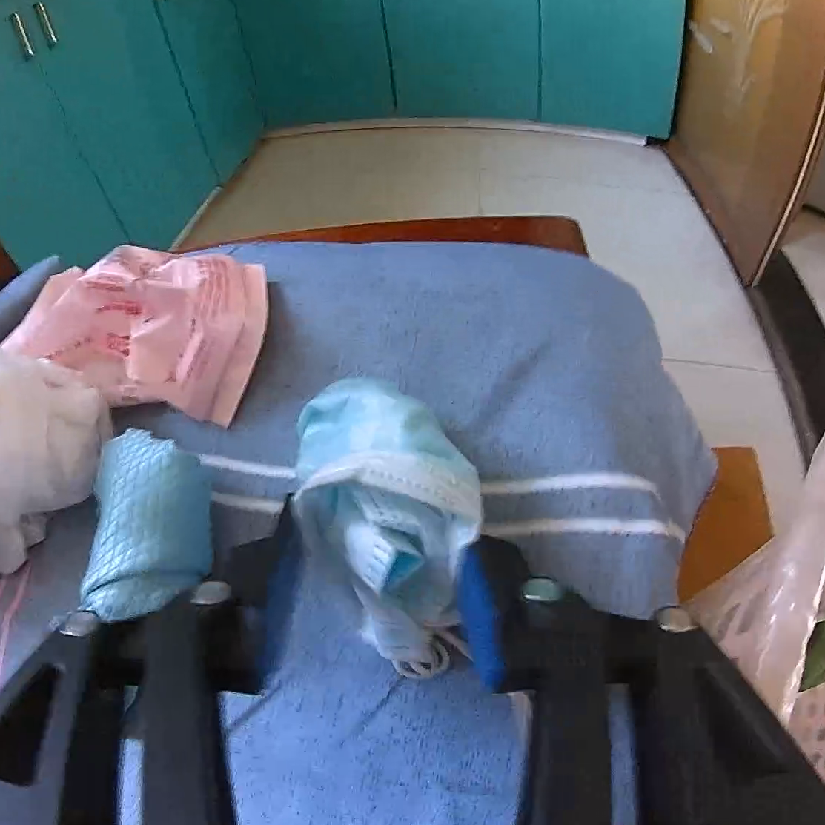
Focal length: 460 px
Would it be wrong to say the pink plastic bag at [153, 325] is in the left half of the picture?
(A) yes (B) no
B
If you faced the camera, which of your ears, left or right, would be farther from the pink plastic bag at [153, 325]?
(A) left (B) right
A
